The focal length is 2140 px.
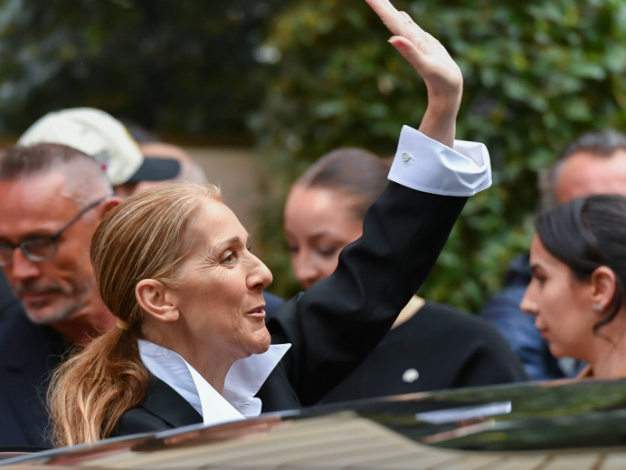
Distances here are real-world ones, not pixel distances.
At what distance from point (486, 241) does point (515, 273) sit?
10.8ft

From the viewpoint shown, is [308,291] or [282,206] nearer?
[308,291]

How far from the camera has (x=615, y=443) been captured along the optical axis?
2.44 meters

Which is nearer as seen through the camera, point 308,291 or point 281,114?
point 308,291

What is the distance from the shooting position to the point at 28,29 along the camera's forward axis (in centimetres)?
1285

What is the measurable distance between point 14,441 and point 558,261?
1652 mm

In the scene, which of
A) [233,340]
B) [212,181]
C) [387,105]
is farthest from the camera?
[212,181]

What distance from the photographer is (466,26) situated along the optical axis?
36.9ft

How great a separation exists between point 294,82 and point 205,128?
1.71 meters

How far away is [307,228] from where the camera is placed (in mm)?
6680

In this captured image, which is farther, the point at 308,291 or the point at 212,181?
the point at 212,181

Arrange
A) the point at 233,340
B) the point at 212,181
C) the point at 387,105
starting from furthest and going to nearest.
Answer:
1. the point at 212,181
2. the point at 387,105
3. the point at 233,340

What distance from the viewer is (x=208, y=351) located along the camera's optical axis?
14.3ft

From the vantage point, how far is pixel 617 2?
11.0 meters

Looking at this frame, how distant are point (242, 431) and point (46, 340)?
3.38 meters

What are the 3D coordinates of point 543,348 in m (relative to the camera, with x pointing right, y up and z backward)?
(0.81, -0.40, -7.54)

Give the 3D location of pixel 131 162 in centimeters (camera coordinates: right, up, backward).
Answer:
(-66, 26, -775)

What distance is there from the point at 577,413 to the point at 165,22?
1082cm

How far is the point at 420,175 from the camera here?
451cm

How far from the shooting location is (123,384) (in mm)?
4237

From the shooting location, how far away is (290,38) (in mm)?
11937

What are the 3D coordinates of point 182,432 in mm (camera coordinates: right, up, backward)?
(-188, -283, -3069)

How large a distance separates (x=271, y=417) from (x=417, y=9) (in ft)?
27.3
